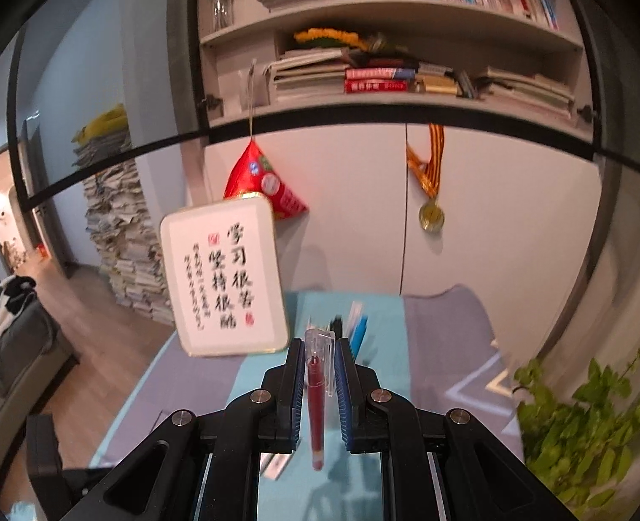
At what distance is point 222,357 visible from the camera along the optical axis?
384mm

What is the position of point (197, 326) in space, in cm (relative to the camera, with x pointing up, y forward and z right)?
(-10.6, 38.0, -20.1)

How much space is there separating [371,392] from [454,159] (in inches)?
21.07

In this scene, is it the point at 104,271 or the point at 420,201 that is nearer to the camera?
the point at 420,201

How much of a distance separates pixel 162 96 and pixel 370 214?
624 millimetres

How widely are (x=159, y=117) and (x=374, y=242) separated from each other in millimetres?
661

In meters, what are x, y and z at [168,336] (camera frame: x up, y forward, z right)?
(-0.385, 1.148, -0.797)

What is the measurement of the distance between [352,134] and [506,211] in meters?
0.384

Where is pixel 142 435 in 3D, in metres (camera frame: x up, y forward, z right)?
(-0.248, 0.245, -0.260)

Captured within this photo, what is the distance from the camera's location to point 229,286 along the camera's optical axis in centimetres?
37.6

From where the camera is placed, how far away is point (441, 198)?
0.514 metres

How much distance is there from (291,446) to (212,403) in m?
0.326

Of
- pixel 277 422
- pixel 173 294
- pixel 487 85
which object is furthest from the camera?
pixel 487 85

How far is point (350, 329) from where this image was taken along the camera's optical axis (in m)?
0.259

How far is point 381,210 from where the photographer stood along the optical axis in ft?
1.882

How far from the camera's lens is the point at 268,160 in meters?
0.581

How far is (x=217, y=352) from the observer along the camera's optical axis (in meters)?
0.384

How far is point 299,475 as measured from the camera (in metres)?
0.218

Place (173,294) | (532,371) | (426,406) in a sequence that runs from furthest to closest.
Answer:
(532,371)
(173,294)
(426,406)

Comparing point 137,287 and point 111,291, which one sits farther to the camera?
point 111,291

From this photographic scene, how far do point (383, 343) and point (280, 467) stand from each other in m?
0.241

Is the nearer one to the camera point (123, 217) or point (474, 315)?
point (474, 315)

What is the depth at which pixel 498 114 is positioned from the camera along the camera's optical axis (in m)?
0.392
